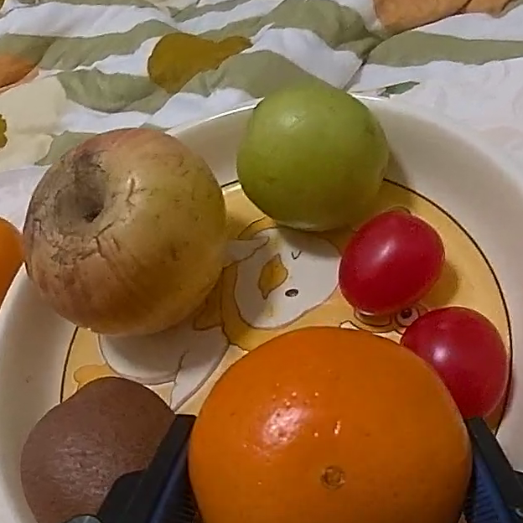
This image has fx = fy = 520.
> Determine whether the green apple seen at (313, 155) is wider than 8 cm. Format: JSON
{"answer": false}
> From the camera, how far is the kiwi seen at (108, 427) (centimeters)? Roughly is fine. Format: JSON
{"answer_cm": 12}
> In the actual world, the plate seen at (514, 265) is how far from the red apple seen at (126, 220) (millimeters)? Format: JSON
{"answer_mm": 119}
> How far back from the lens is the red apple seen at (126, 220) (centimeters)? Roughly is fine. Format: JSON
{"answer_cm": 14}
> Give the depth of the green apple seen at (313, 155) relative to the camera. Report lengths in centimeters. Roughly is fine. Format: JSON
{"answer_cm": 16}
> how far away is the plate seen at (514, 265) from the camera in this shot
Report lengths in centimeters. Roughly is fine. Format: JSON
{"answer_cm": 16}
